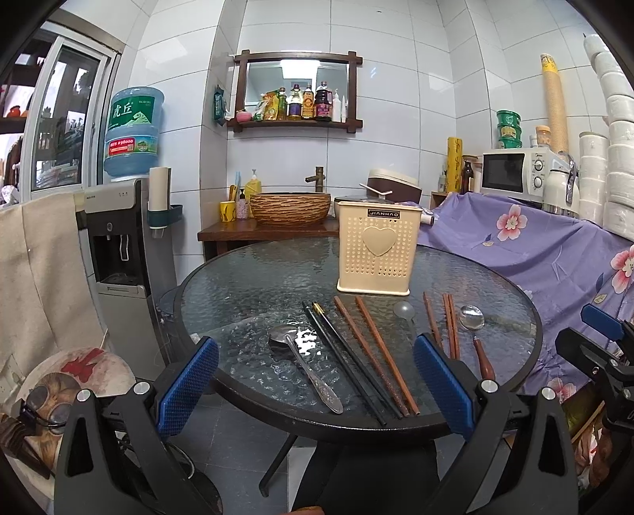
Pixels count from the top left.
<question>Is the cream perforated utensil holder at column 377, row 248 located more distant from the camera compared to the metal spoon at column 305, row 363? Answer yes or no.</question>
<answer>yes</answer>
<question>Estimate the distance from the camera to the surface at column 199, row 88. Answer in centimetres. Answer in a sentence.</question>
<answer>The z-distance from the camera to the surface at column 199, row 88 is 79.3 cm.</answer>
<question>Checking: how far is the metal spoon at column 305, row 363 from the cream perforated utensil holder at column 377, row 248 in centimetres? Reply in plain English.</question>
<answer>Straight-line distance, the metal spoon at column 305, row 363 to the cream perforated utensil holder at column 377, row 248: 23.6 cm.</answer>
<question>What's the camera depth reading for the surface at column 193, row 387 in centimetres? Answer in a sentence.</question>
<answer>The surface at column 193, row 387 lies at roughly 7.9 cm from the camera.</answer>
